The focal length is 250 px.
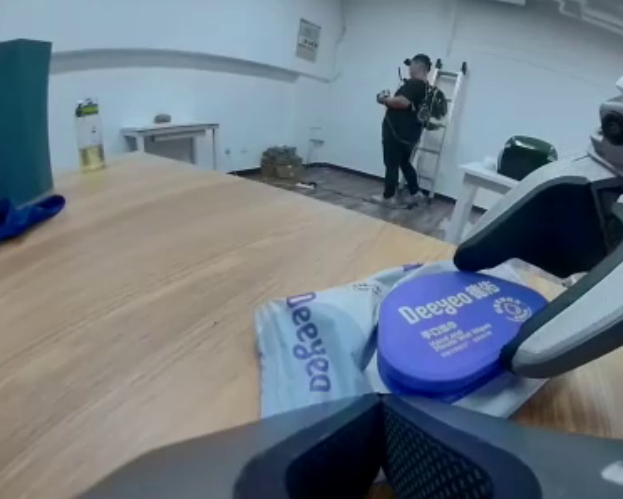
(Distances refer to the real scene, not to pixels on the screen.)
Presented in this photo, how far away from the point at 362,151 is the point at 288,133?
1146mm

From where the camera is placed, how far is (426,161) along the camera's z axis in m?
3.186

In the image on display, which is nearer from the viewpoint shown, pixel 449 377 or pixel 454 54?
pixel 449 377

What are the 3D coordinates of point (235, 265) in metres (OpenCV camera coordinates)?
(-0.064, 0.013, 0.214)

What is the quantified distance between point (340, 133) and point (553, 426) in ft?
14.285

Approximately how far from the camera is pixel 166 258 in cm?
22.0

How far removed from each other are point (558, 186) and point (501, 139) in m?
3.521

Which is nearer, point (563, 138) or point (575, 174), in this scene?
point (575, 174)

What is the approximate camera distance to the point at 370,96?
343.0 centimetres

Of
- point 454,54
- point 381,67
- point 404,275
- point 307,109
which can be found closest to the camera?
point 404,275

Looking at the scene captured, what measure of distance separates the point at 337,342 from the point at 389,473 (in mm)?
61

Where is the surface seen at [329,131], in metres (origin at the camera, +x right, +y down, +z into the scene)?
(0.232, -1.964, 4.061)

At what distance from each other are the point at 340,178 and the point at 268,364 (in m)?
3.809

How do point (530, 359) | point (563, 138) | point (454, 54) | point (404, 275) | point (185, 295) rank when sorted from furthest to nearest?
point (454, 54) → point (563, 138) → point (185, 295) → point (404, 275) → point (530, 359)

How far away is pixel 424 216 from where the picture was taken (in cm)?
256.9

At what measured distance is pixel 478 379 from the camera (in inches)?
3.16

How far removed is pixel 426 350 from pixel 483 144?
3597mm

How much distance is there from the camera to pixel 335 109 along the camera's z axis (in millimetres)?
3860

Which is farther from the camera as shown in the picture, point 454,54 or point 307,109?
point 307,109

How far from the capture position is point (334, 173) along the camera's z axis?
3972 mm

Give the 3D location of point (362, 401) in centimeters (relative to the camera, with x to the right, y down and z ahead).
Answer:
(1.9, 6.3, 9.3)

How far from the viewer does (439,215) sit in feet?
8.808

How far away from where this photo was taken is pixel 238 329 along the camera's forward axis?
5.99 inches
